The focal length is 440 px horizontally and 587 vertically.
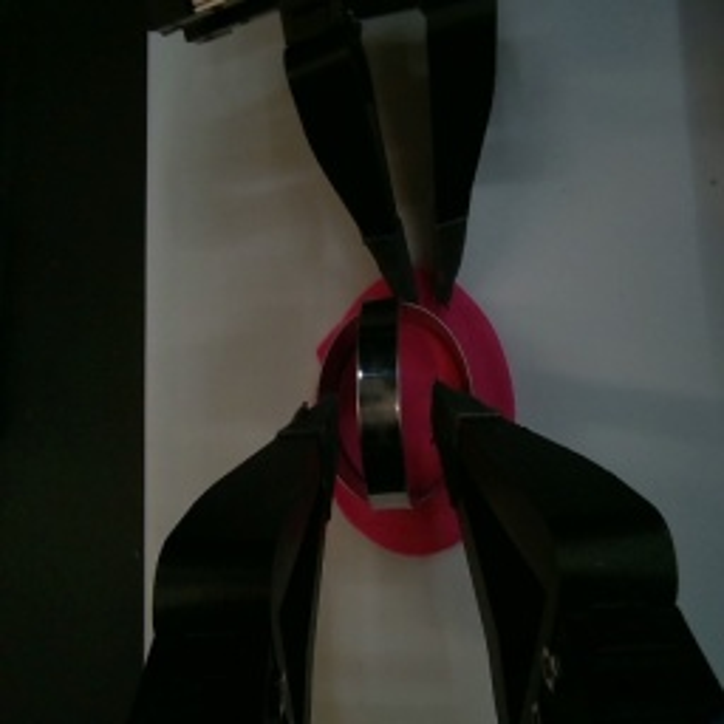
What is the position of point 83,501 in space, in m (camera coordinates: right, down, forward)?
(-0.136, 0.051, 0.216)

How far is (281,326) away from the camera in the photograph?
20.4cm

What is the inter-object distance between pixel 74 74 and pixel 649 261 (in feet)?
0.934

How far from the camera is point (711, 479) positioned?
169 millimetres

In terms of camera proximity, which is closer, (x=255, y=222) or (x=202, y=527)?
(x=202, y=527)

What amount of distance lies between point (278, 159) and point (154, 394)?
104 mm

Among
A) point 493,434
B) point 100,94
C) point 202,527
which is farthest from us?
point 100,94

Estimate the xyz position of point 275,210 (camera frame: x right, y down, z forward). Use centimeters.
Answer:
(-3.9, -5.4, 20.8)

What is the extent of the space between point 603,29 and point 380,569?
197 millimetres

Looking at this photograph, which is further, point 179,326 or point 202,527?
point 179,326

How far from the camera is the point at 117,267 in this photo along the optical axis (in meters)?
0.221

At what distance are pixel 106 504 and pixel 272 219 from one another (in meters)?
0.132

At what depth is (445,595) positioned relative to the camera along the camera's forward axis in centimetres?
18.6

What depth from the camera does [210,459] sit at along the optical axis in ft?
0.676

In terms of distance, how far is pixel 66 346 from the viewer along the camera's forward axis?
8.77 inches

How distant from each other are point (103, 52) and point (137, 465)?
0.162m

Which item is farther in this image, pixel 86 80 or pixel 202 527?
pixel 86 80

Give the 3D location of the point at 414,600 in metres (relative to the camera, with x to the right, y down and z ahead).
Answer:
(0.023, 0.076, 0.188)

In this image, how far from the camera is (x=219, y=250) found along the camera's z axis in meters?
0.212

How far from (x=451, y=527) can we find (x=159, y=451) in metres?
0.137

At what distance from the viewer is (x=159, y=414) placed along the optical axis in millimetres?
212

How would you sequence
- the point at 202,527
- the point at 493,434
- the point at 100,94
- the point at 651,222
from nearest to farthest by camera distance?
the point at 202,527, the point at 493,434, the point at 651,222, the point at 100,94

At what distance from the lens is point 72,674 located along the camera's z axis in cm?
21.2
